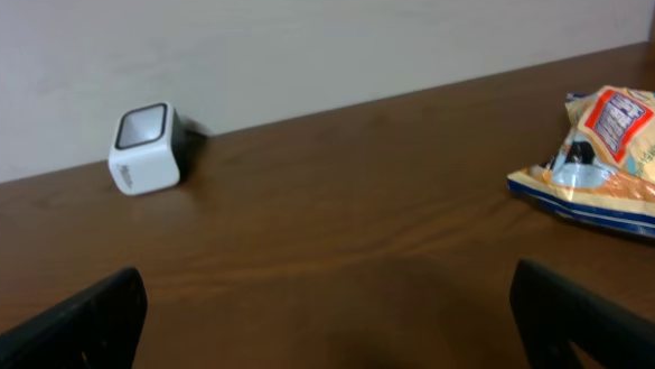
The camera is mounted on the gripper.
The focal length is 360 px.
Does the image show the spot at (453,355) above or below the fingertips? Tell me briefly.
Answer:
The spot at (453,355) appears below the fingertips in the image.
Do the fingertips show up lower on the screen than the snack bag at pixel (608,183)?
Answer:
Yes.
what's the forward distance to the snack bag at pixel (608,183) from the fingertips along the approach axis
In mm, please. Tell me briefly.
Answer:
Around 170mm to go.
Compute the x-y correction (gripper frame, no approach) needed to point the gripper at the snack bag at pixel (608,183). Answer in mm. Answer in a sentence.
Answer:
It's 215mm right and 53mm down.
